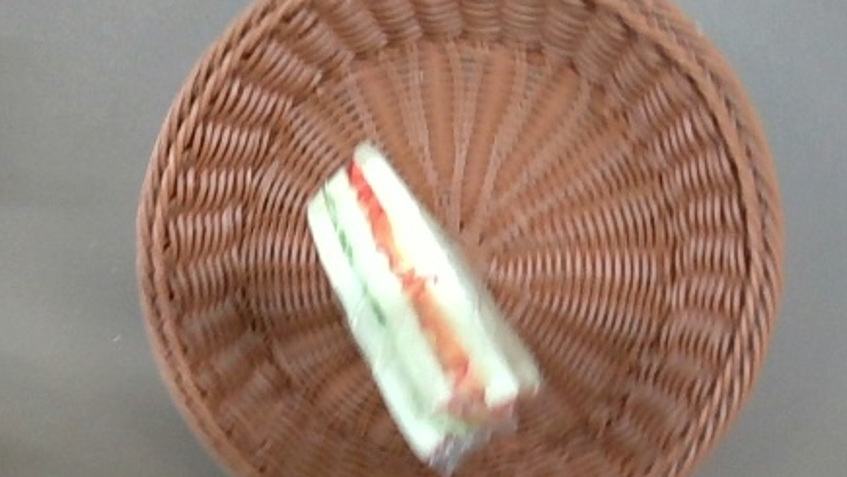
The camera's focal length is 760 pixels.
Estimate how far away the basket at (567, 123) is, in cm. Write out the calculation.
Physical size ~ 29.2 cm
Edges: (139, 249), (781, 249)
Apparent size = 781 - 139 = 642 px
Depth = focal length * physical size / apparent size = 760 * 29.2 / 642 = 34.6 cm
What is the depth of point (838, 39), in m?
0.365
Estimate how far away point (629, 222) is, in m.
0.375
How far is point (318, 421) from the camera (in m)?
0.407
